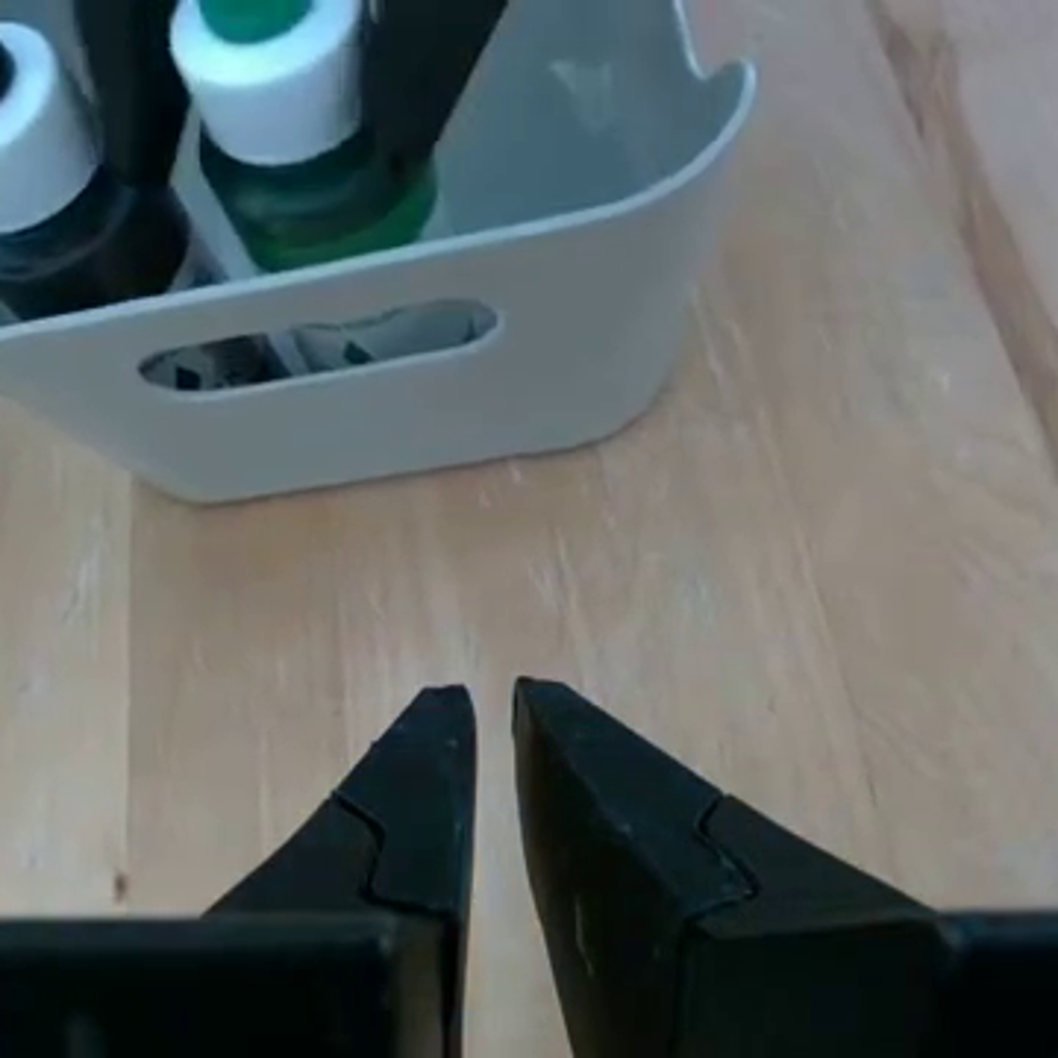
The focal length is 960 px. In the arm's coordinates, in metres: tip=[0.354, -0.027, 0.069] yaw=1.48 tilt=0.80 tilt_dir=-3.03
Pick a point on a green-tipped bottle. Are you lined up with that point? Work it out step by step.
Green-tipped bottle: at (301, 119)
Spot straight below the gripper: (529, 803)
Error right in the picture: about -0.017 m
Error up in the picture: about 0.070 m
Picture right, in the arm's axes = (cos(yaw), sin(yaw)) = (cos(1.48), sin(1.48)) = (0.091, 0.996)
Picture up, in the arm's axes = (-sin(yaw), cos(yaw)) = (-0.996, 0.091)
Move = error right * picture right + error up * picture up = -0.017 * (0.091, 0.996) + 0.070 * (-0.996, 0.091) = (-0.071, -0.011) m
New position = tip + move = (0.354, -0.027) + (-0.071, -0.011) = (0.283, -0.038) m
Distance to move = sqrt((-0.071)^2 + (-0.011)^2) = 0.072 m
Lined up (within 0.02 m)? 0.072 >= 0.02, so no
